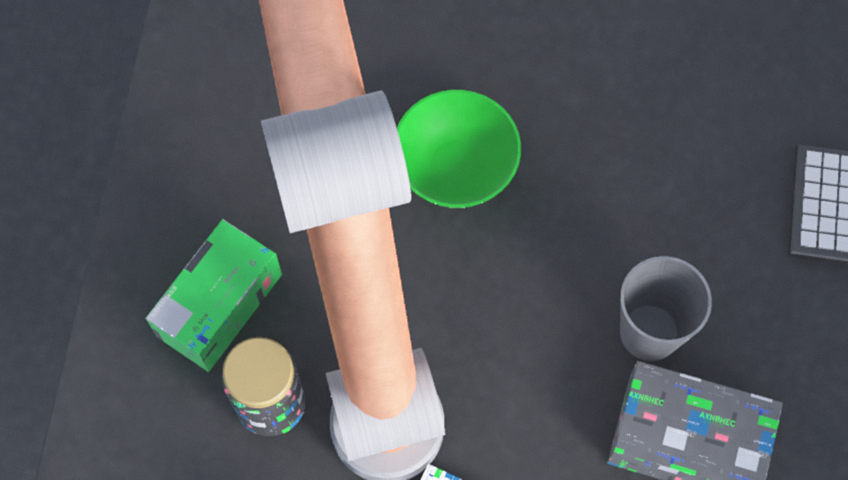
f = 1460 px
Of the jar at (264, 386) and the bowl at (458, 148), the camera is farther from the bowl.
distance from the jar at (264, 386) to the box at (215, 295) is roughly 0.14 metres
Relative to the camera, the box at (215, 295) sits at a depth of 1.49 metres.
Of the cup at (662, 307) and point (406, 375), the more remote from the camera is the cup at (662, 307).
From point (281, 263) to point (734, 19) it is 0.59 metres.
